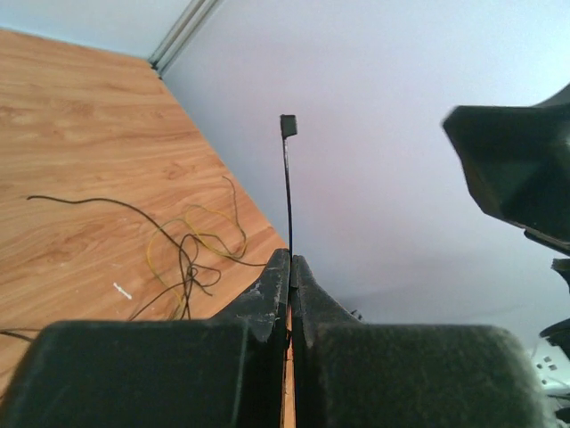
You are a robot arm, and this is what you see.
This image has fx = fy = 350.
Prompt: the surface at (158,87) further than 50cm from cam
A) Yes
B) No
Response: A

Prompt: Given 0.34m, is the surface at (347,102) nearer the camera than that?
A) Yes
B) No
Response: B

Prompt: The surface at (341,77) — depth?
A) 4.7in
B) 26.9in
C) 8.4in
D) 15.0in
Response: B

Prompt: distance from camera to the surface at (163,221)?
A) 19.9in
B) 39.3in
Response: A

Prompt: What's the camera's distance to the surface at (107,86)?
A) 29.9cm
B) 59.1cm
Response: B

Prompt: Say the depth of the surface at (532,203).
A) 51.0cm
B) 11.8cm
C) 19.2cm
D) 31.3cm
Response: C

